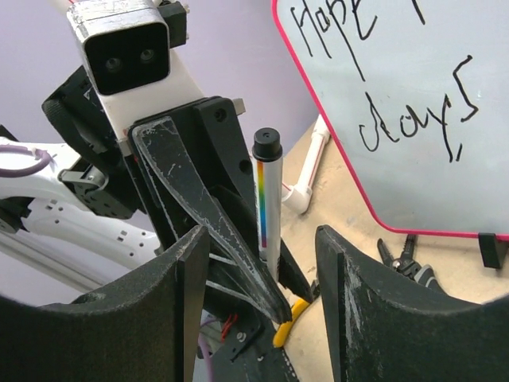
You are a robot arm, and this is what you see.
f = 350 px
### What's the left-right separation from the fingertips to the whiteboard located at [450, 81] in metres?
0.137 metres to the right.

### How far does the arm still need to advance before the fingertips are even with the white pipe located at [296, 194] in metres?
0.309 metres.

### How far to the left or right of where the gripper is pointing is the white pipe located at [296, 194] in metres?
0.051 metres to the right.

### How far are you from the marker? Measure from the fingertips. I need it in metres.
0.053 metres.

